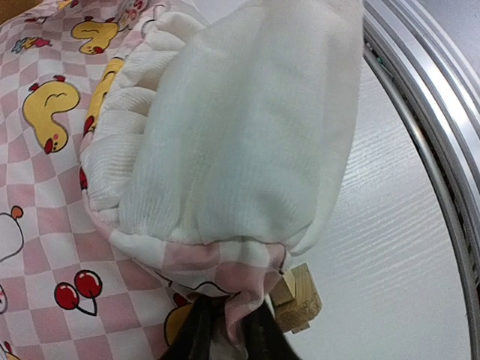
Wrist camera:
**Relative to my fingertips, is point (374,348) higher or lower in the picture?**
Lower

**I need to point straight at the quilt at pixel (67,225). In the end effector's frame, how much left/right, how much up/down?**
Left 7.8 centimeters / up 2.3 centimeters

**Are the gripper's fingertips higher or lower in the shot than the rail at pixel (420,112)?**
Lower

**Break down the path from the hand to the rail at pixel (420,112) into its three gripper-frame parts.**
Right 17.9 centimeters / up 5.9 centimeters / forward 13.9 centimeters

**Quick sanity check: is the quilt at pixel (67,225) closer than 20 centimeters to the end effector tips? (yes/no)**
Yes

